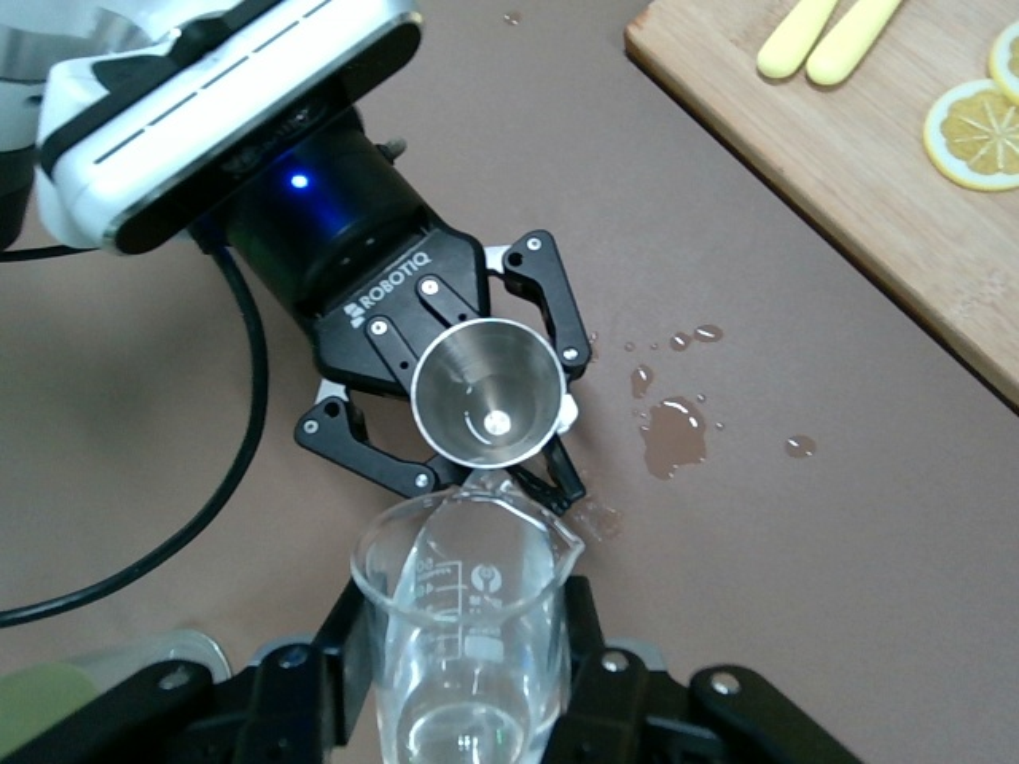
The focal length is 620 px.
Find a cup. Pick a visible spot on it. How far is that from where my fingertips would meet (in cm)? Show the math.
Where the fingertips would meet: at (472, 609), depth ≈ 16.4 cm
Cup: at (462, 569), depth ≈ 16.3 cm
Forward = object depth - fingertip depth = 16.3 - 16.4 = -0.1 cm
Right of the fingertips ≈ -0.3 cm
Down from the fingertips ≈ -1.1 cm
Distance = sqrt(forward^2 + right^2 + down^2) = sqrt((-0.1)^2 + (-0.3)^2 + (-1.1)^2) = 1.1 cm
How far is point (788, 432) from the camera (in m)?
0.311
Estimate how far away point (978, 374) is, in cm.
29.8
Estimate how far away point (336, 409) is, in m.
0.231
